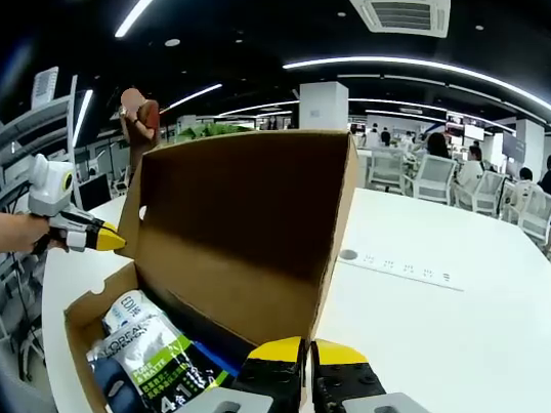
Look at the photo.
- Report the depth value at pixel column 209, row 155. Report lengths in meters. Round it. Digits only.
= 0.19
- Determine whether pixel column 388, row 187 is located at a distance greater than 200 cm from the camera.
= yes
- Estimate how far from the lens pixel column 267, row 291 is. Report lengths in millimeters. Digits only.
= 154
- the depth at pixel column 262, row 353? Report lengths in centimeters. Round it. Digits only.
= 8
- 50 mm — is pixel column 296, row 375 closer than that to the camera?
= no
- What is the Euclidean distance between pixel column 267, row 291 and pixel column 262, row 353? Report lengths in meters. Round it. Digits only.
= 0.07
